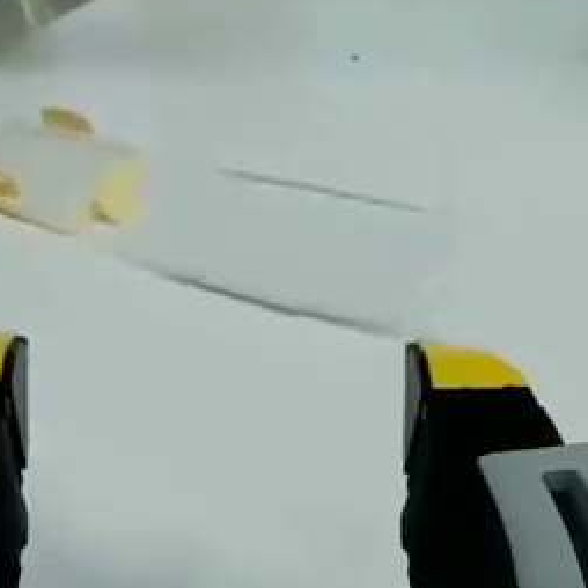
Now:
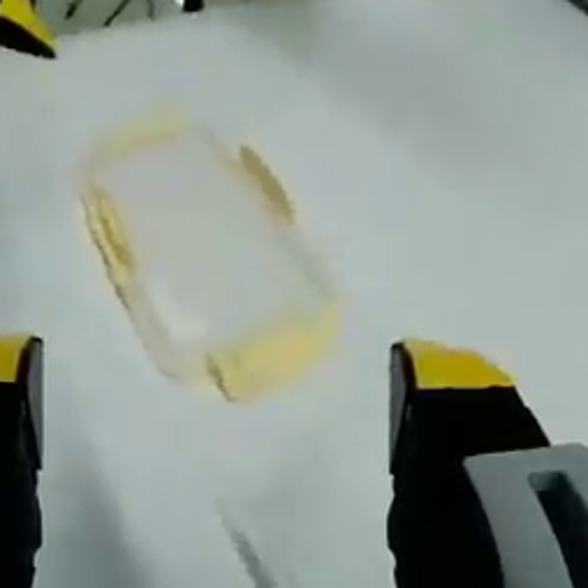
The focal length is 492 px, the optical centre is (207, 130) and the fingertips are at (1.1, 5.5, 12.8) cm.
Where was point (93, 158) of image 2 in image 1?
out of view
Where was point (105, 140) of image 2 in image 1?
out of view
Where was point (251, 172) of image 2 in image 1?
[55, 125]
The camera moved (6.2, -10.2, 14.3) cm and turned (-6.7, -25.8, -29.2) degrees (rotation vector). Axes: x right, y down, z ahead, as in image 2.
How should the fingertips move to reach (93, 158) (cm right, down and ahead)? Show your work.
Match in image 1: out of view, so can't triangulate
Depth ≈ 33.7 cm
Right of the camera = (x - centre x) * depth / focal length = (93 - 207) * 33.7 / 492 = -7.8 cm
Down from the camera = (y - centre y) * depth / focal length = (158 - 130) * 33.7 / 492 = 1.9 cm
Offset = (right, down, depth) - fingertips = (-7.8, 1.9, 33.7) - (1.1, 5.5, 12.8) = (-8.9, -3.6, 20.9) cm
Would the fingertips close on that exact spot? no
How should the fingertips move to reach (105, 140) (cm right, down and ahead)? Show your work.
Match in image 1: out of view, so can't triangulate
Depth ≈ 35.4 cm
Right of the camera ≈ -7.5 cm
Down from the camera ≈ 0.7 cm
Offset = (right, down, depth) - fingertips = (-7.5, 0.7, 35.4) - (1.1, 5.5, 12.8) = (-8.6, -4.8, 22.6) cm
Would the fingertips close on that exact spot? no
